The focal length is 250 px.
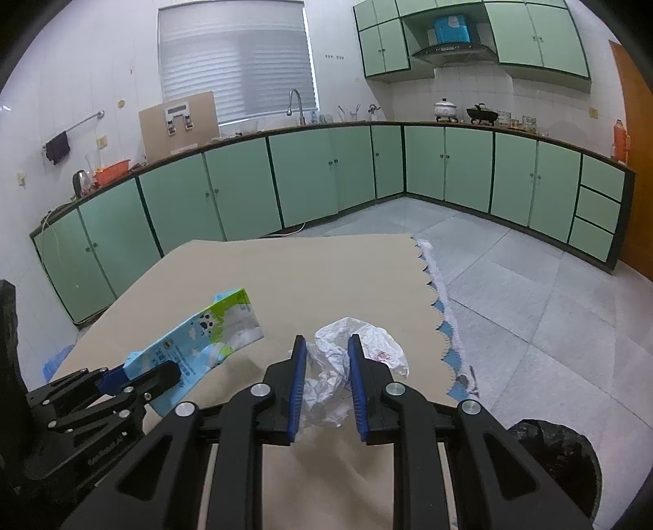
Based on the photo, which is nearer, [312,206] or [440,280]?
[440,280]

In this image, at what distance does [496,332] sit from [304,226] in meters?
1.54

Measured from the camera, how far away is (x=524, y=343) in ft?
2.44

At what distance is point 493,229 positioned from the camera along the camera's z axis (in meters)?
1.62

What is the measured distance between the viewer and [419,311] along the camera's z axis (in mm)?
260

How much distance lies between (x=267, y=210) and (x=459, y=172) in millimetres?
1614

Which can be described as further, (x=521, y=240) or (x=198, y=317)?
(x=521, y=240)

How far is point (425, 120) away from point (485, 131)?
109.0 cm

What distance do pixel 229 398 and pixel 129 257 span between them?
61.17 inches

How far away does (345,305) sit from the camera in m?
0.29

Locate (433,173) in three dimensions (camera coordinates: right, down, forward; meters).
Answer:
(0.983, -0.962, 2.024)

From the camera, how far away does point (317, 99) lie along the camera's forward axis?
6.602ft

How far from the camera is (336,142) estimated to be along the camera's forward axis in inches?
68.35

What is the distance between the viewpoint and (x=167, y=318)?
31.2 centimetres

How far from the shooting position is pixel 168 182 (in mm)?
1212

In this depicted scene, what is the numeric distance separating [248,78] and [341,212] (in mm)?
1513

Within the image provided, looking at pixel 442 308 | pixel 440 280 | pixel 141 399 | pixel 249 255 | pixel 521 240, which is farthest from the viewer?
pixel 521 240

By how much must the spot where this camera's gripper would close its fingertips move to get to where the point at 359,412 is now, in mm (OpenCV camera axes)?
(10, 11, -51)

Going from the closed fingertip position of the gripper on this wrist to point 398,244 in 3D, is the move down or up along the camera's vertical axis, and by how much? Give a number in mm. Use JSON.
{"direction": "up", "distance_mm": 91}

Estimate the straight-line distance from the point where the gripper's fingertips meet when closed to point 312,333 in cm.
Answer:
13.2

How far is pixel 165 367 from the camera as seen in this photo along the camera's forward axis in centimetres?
14.1

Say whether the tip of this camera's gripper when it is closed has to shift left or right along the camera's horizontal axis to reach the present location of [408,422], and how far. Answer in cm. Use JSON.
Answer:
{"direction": "right", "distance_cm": 2.4}

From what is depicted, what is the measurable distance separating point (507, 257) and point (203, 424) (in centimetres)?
167.7

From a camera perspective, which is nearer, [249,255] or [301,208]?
[249,255]

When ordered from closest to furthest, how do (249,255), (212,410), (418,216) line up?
(212,410), (249,255), (418,216)

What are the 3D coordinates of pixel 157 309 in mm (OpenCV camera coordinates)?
(-272, 50, 334)

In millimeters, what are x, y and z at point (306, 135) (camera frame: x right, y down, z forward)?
(-147, -1018, 1582)
